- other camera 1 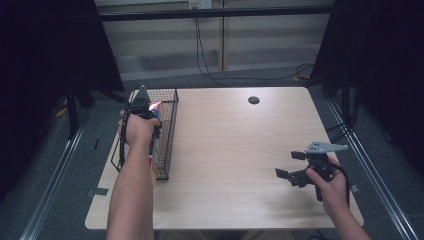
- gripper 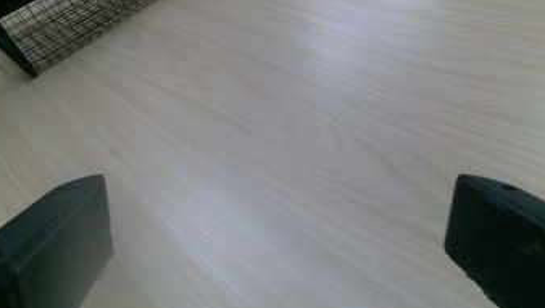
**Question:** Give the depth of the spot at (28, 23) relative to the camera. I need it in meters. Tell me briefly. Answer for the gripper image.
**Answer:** Maybe 0.445 m.

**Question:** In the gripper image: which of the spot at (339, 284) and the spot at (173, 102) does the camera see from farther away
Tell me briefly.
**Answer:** Looks like the spot at (173, 102).

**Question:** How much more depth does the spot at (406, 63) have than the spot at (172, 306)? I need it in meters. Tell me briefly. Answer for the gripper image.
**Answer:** The spot at (406, 63) sits 0.099 m further back.

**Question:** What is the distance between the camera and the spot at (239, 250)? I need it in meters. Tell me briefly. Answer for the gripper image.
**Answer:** Estimated at 0.186 m.

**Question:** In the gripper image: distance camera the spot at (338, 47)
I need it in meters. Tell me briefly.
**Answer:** I'd estimate 0.295 m.

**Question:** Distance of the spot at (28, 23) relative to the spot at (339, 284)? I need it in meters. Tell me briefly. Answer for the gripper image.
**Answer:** Around 0.511 m, point to point.

